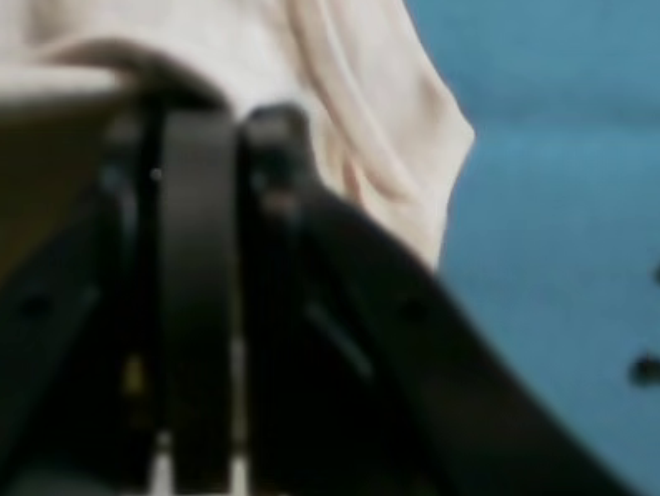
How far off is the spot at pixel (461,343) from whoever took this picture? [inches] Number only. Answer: 3.1
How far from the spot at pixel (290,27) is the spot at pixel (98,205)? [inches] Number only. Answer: 5.2
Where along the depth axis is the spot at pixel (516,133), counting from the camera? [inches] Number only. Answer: 8.9
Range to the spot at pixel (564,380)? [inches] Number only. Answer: 8.7
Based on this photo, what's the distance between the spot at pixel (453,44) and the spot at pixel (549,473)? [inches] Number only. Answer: 6.8
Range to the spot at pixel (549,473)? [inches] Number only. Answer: 2.6
